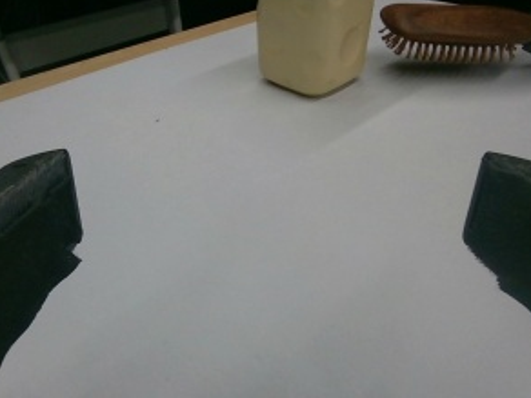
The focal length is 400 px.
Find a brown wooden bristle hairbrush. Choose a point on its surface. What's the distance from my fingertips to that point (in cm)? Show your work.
Where the fingertips would meet: pixel (280, 187), depth ≈ 11.2 cm
Brown wooden bristle hairbrush: pixel (444, 33), depth ≈ 36.7 cm
Forward = object depth − fingertip depth = 36.7 − 11.2 = 25.5 cm
Right of the fingertips ≈ 17.6 cm
Down from the fingertips ≈ -13.9 cm
Distance = √(forward² + right² + down²) = √(25.5² + 17.6² + (-13.9)²) = 34.0 cm
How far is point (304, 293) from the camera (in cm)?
19.5
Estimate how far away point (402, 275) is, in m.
0.201
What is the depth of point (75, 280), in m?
0.205
